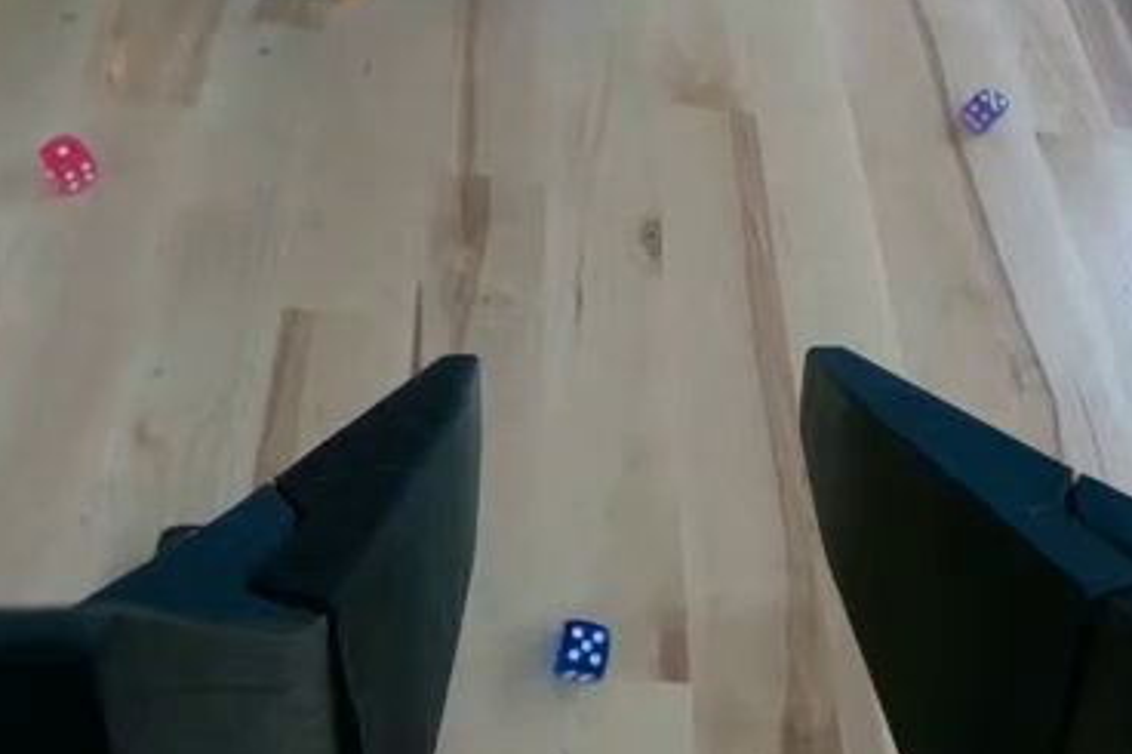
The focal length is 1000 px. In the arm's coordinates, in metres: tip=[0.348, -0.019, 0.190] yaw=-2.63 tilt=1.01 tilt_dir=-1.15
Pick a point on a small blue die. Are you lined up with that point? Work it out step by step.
Small blue die: at (582, 660)
Where the gripper would land if lowered vertically: (503, 747)
Offset right in the picture ≈ 0.020 m
Offset up in the picture ≈ 0.021 m
Picture right, in the arm's axes = (cos(yaw), sin(yaw)) = (cos(-2.63), sin(-2.63)) = (-0.872, -0.490)
Picture up, in the arm's axes = (-sin(yaw), cos(yaw)) = (0.490, -0.872)
Move = offset right * picture right + offset up * picture up = 0.020 * (-0.872, -0.490) + 0.021 * (0.490, -0.872) = (-0.007, -0.028) m
Target = tip + move = (0.348, -0.019) + (-0.007, -0.028) = (0.341, -0.047) m
Distance to move = sqrt((-0.007)^2 + (-0.028)^2) = 0.029 m
Lined up (within 0.02 m)? 0.029 >= 0.02, so no
